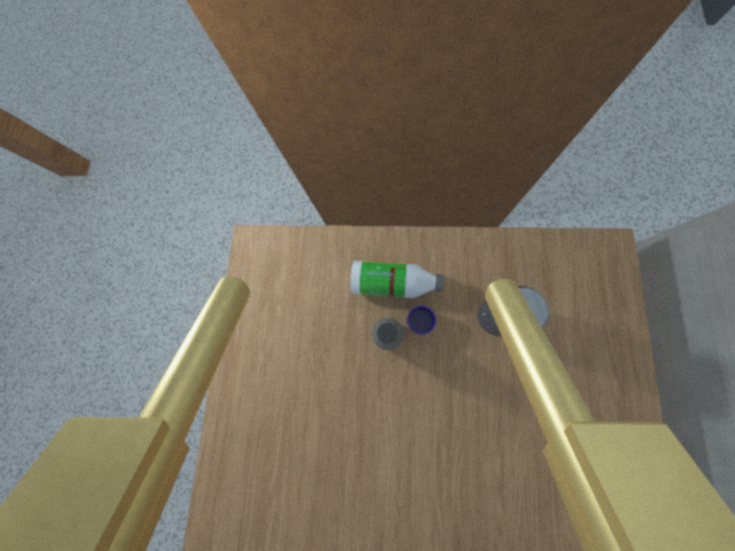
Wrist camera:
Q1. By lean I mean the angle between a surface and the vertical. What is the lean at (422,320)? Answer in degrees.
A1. 90

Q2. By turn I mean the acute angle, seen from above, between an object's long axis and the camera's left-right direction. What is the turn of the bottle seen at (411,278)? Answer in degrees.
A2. 5

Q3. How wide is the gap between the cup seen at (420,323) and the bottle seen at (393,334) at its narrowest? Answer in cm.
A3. 1.2

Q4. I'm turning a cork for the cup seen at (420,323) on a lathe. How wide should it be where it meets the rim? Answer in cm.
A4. 4.3

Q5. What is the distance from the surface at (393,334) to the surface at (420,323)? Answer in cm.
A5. 11.2

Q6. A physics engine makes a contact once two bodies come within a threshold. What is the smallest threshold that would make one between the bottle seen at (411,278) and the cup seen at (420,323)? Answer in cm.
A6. 1.5

